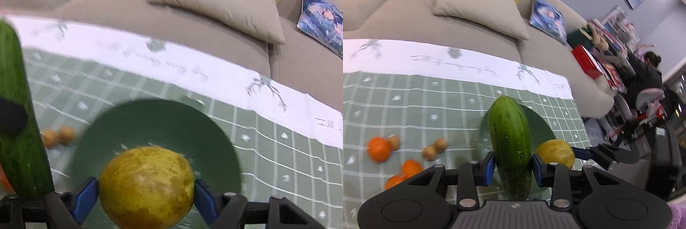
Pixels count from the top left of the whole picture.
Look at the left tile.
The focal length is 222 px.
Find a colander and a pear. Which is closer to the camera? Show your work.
Colander: at (158, 123), depth ≈ 30.6 cm
Pear: at (145, 189), depth ≈ 10.7 cm
Compare the depths: 10.7 < 30.6
Closer to the camera: pear
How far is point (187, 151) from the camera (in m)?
0.30
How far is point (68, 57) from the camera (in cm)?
45.9
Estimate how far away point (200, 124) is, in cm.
28.0
